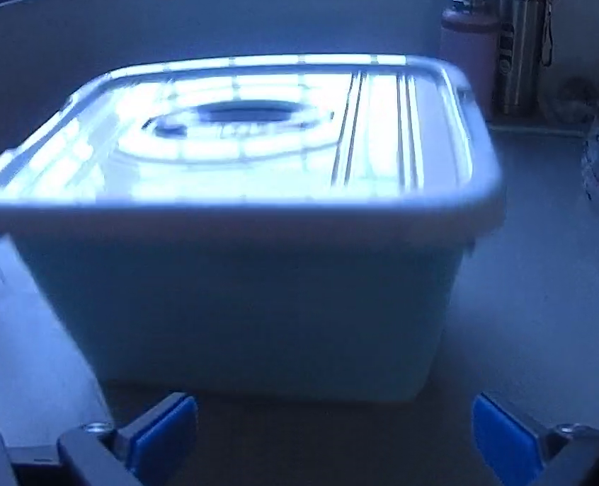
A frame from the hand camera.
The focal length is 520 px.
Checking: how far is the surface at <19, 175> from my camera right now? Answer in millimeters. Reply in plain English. The surface at <19, 175> appears at a camera distance of 297 millimeters.
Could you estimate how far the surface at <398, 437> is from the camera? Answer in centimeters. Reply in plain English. The surface at <398, 437> lies at roughly 32.7 centimeters from the camera.
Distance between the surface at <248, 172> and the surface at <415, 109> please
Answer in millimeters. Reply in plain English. The estimated distance from the surface at <415, 109> to the surface at <248, 172> is 125 millimeters.
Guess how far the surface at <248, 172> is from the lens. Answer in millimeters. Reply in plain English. The distance between the lens and the surface at <248, 172> is 262 millimeters.
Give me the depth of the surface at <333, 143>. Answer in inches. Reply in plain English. From where the picture was taken, the surface at <333, 143> is about 11.2 inches away.
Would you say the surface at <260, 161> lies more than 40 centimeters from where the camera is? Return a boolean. false
